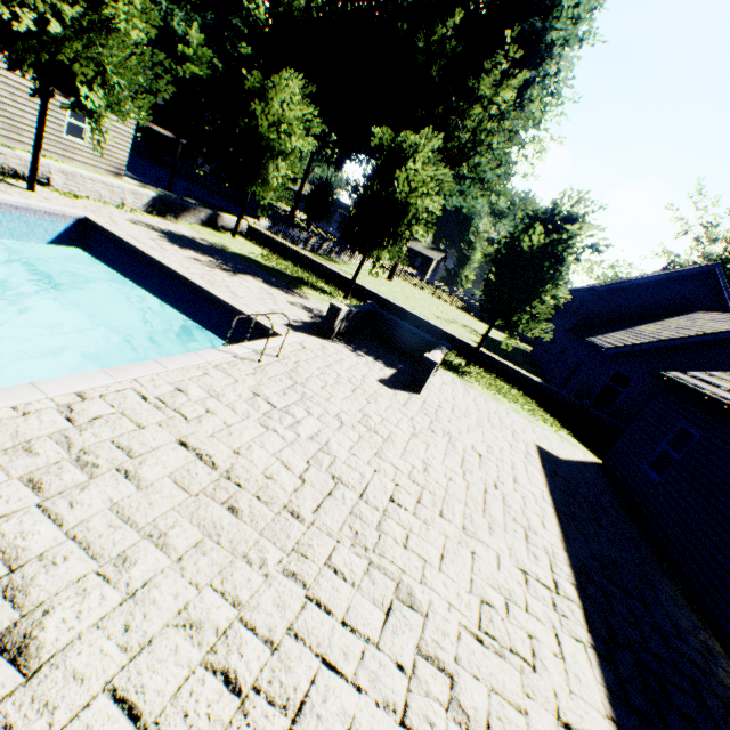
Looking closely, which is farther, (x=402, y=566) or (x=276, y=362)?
(x=276, y=362)

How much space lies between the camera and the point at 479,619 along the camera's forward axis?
419 cm

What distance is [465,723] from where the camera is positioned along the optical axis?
3.13 meters

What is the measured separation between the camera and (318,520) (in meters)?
4.42

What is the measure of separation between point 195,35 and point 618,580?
6242 cm

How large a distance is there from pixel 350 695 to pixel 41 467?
344cm

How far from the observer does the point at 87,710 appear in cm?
223

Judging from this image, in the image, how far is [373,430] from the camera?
7.12m

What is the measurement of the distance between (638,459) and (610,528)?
3.76 metres

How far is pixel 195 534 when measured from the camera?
3555mm

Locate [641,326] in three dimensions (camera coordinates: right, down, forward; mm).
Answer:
(16115, -2226, 21266)

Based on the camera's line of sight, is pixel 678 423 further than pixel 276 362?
Yes

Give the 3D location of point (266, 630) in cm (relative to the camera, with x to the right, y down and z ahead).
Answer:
(-83, 224, 308)

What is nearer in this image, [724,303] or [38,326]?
[38,326]

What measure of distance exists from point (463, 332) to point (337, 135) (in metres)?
33.4

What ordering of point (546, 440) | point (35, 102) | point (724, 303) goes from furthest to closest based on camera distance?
1. point (724, 303)
2. point (35, 102)
3. point (546, 440)

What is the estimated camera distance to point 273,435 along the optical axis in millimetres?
5535

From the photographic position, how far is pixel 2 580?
2594mm

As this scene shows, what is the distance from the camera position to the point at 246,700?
8.56 feet

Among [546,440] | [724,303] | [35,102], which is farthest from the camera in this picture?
[724,303]

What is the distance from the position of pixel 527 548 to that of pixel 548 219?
12.2 metres

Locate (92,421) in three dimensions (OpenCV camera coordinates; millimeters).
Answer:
(-3138, 651, 4211)

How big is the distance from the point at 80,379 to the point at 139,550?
2634 mm
